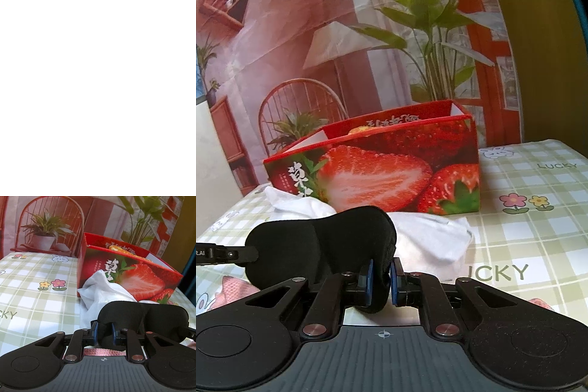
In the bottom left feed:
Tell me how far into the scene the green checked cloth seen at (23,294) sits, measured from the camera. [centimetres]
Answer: roughly 22.8 cm
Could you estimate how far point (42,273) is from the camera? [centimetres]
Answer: roughly 31.6 cm
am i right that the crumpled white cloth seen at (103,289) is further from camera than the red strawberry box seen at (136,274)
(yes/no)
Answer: no
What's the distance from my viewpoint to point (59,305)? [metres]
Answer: roughly 0.236 m
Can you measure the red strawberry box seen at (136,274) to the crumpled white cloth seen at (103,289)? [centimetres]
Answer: roughly 10.0 cm
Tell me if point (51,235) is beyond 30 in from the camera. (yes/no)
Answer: no
